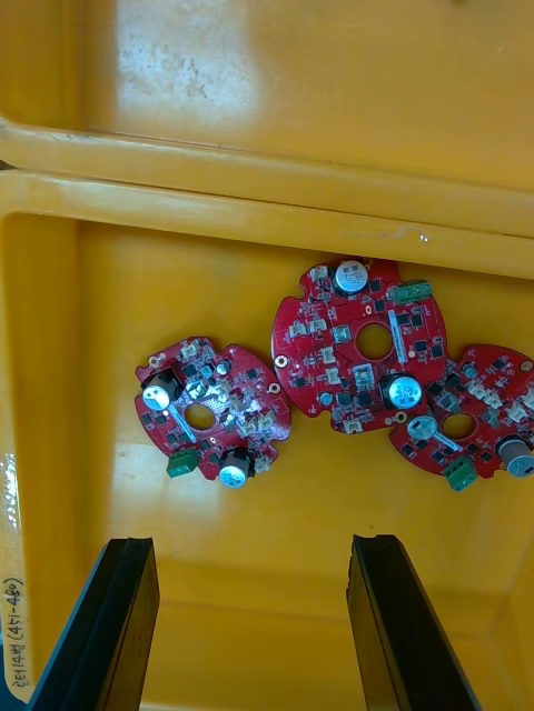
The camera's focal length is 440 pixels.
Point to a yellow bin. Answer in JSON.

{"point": [278, 168]}

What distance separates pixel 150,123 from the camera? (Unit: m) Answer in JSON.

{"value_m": 0.211}

